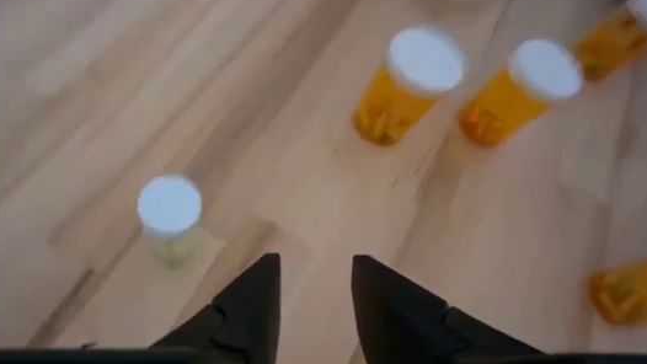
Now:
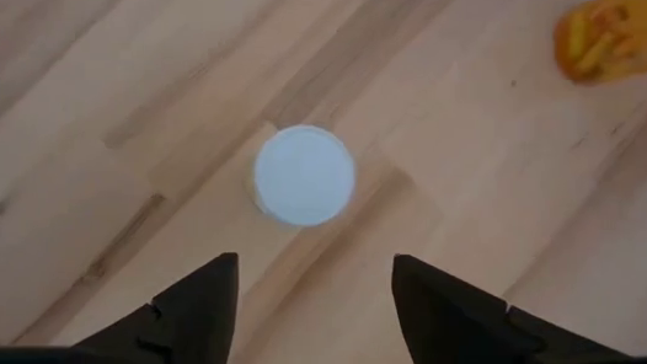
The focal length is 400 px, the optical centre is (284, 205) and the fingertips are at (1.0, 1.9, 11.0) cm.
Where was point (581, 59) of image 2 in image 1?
[373, 128]
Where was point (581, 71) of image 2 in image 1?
[377, 136]
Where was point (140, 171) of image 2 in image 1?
[73, 256]
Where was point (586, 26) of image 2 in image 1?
[368, 111]
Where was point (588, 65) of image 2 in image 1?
[378, 131]
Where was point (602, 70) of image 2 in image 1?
[390, 134]
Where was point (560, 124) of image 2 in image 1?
[377, 172]
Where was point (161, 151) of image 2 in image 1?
[89, 239]
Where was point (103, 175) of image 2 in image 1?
[45, 263]
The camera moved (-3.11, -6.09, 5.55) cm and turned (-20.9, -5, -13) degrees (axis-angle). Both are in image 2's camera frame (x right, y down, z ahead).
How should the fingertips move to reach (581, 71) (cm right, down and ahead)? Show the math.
Same point in image 1: (377, 136)
Lens distortion: small
With the camera's turn undone = (377, 136) rotated by (20.9, 5, 13) degrees = (464, -3)
Parallax in x = 464 - 581 = -117 px
Pixels from centre = 464 - 284 = 180 px
Depth = (focal length × move right - pixels from centre × move ahead) / parallax = (400 × (-3.11) - 180 × 5.55) / (-117) = (-1244 - 999) / (-117) = -2243 / (-117) = 19.2 cm
Right of the camera ≈ 14.5 cm
Down from the camera ≈ -6.5 cm
Offset = (right, down, depth) - fingertips = (14.5, -6.5, 19.2) - (1.0, 1.9, 11.0) = (13.5, -8.4, 8.2) cm
Between the fingers? no
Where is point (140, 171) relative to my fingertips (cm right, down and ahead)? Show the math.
Same point in image 1: (73, 256)
Lens distortion: small
With the camera's turn undone = (73, 256) rotated by (20.9, 5, 13) degrees = (119, 64)
Parallax in y = 64 - 171 = -107 px
Pixels from centre = 64 - 205 = -141 px
Depth = (focal length × move down - pixels from centre × move ahead) / parallax = (400 × (-6.09) - (-141) × 5.55) / (-107) = (-2436 - (-782.55)) / (-107) = -1653.45 / (-107) = 15.5 cm
Right of the camera = (x - centre x) × depth / focal length = (140 - 284) × 15.5 / 400 = -5.6 cm
Down from the camera = (y - centre y) × depth / focal length = (171 - 205) × 15.5 / 400 = -1.3 cm
Offset = (right, down, depth) - fingertips = (-5.6, -1.3, 15.5) - (1.0, 1.9, 11.0) = (-6.6, -3.2, 4.5) cm
Between the fingers? no
